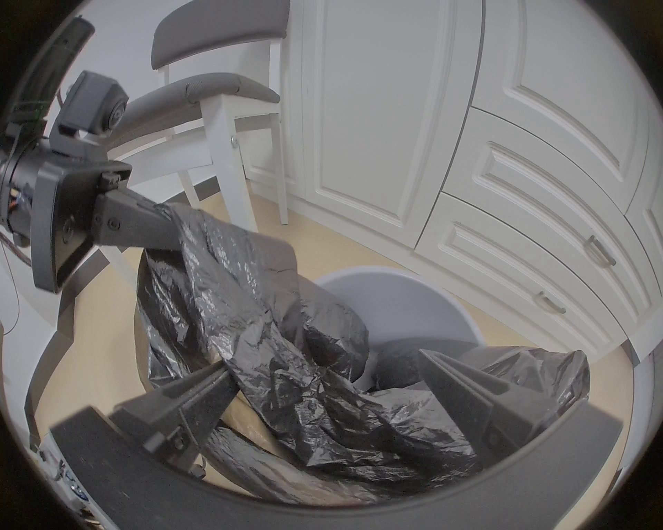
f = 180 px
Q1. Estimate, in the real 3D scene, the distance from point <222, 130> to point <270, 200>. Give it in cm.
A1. 68.0 cm

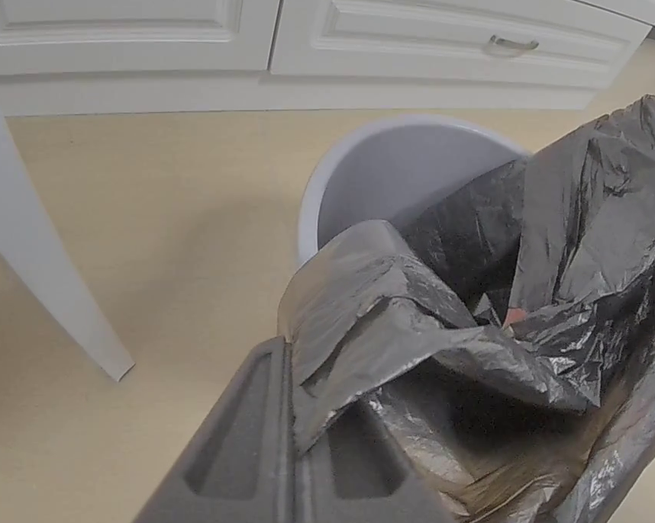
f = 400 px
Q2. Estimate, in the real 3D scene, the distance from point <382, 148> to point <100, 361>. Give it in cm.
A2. 27.3 cm

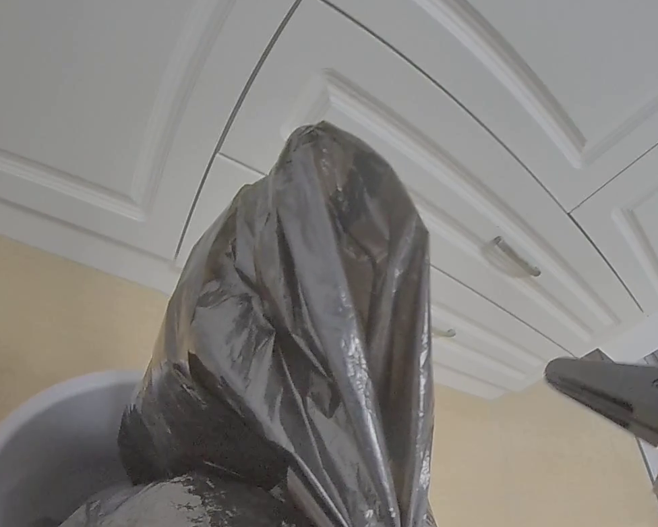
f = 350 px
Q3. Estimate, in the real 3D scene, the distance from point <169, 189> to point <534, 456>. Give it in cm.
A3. 101.1 cm

